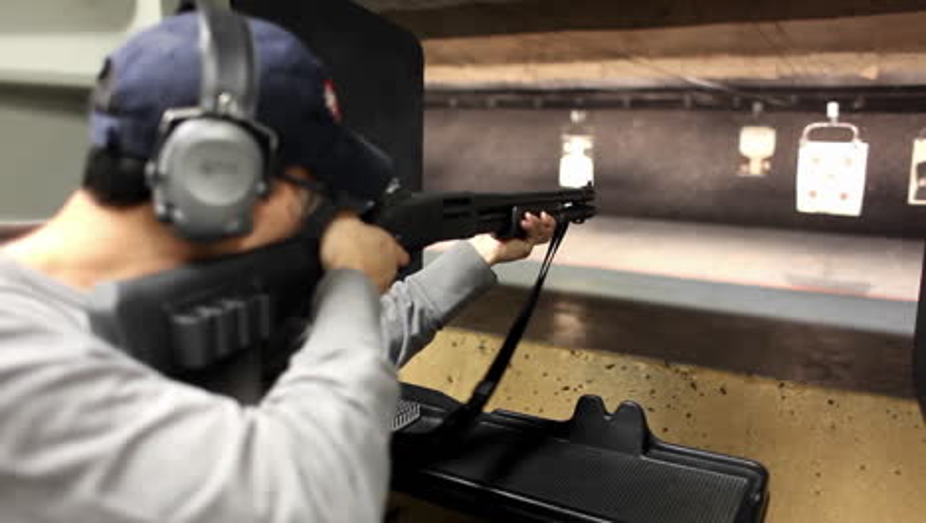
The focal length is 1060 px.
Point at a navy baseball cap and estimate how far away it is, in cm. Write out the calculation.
Position in the image: (277, 104)
Edges: (103, 68), (388, 159)
Apparent span = sqrt((388 - 103)**2 + (159 - 68)**2) = 299 px
Physical span ~ 27.5 cm
Depth = focal length * physical span / apparent span = 1060 * 27.5 / 299 = 97.5 cm
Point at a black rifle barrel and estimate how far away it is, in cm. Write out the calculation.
Position in the image: (477, 212)
Edges: (374, 222), (594, 199)
Apparent span = sqrt((594 - 374)**2 + (222 - 199)**2) = 221 px
Physical span ~ 29.6 cm
Depth = focal length * physical span / apparent span = 1060 * 29.6 / 221 = 142.0 cm
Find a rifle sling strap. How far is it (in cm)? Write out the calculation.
Position in the image: (505, 349)
Edges: (448, 434), (568, 222)
Apparent span = sqrt((568 - 448)**2 + (434 - 222)**2) = 244 px
Physical span ~ 35.2 cm
Depth = focal length * physical span / apparent span = 1060 * 35.2 / 244 = 152.9 cm
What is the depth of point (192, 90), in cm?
94.4
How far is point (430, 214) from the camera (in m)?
1.341
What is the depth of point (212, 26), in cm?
94.1
